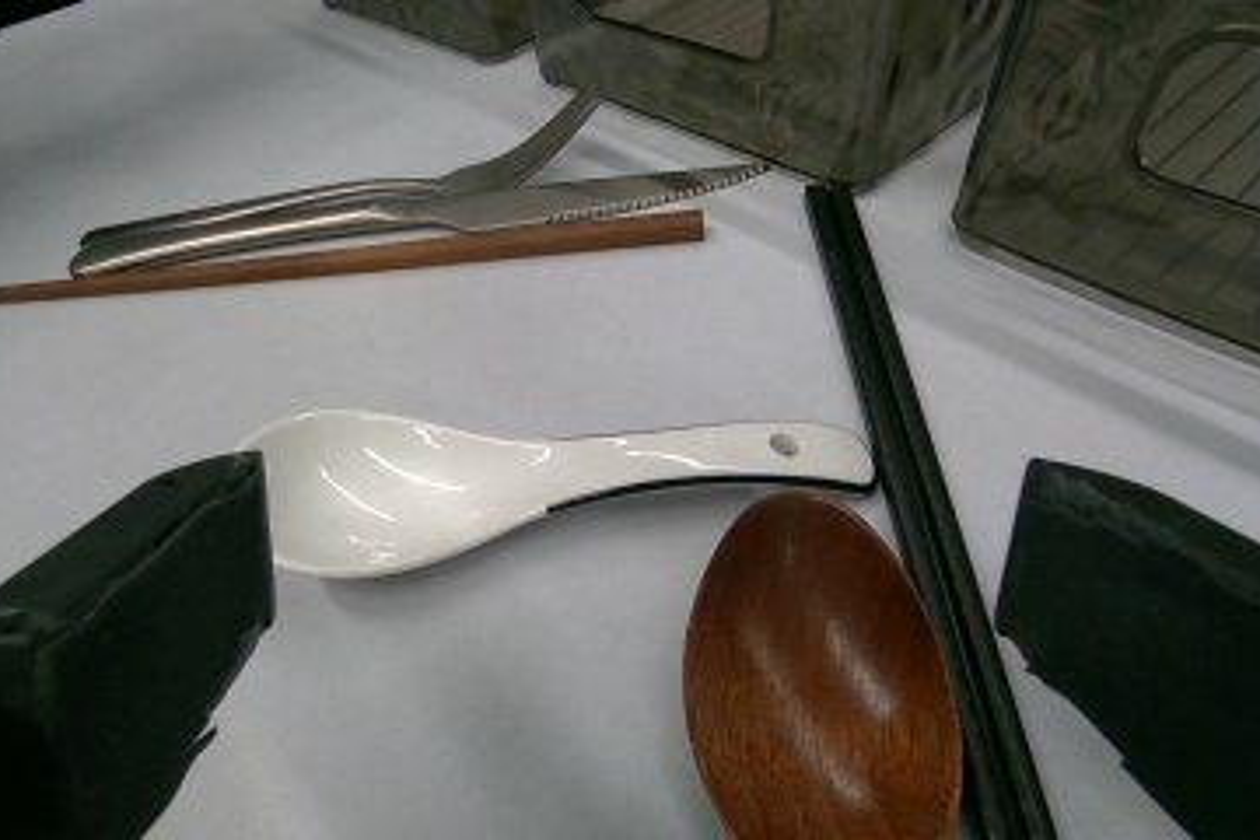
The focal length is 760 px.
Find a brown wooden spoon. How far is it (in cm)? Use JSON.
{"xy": [824, 673], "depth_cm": 12.5}
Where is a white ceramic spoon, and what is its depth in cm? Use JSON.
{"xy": [516, 481], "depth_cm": 15.7}
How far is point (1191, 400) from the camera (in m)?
0.159
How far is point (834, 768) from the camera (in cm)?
11.7
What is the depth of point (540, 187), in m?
0.246
